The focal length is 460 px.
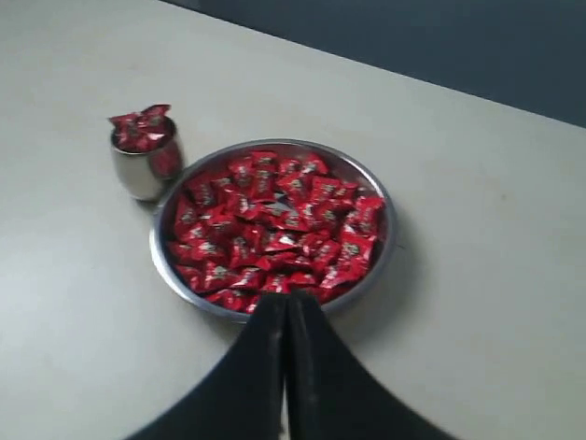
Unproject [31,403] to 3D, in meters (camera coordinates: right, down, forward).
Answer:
(-0.203, 0.142, 0.365)

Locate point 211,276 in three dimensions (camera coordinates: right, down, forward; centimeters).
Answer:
(-7.3, 5.1, 41.3)

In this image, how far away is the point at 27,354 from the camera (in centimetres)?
39.0

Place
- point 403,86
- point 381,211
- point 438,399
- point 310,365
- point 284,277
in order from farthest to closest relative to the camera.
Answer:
point 403,86, point 381,211, point 284,277, point 438,399, point 310,365

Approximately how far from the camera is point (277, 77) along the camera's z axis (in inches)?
26.17

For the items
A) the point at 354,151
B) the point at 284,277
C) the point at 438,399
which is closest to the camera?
the point at 438,399

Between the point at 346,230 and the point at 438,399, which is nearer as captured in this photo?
the point at 438,399

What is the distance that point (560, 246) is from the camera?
1.539 feet

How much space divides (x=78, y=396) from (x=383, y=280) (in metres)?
0.275

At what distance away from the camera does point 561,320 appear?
416mm

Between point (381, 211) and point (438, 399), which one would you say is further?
point (381, 211)

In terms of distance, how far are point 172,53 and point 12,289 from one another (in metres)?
0.426

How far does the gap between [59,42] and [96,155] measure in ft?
0.972

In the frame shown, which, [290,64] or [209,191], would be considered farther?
[290,64]

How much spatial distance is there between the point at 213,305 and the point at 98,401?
113mm

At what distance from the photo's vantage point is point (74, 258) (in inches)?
17.84

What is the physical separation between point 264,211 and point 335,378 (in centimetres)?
39.3

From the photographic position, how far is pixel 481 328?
41.0 cm

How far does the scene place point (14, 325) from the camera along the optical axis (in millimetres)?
406

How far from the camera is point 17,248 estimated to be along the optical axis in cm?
46.0

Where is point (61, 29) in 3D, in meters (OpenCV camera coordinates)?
(-0.380, -0.312, 0.746)

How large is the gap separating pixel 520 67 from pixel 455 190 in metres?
0.421

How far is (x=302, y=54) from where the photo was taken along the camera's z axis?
2.305 feet
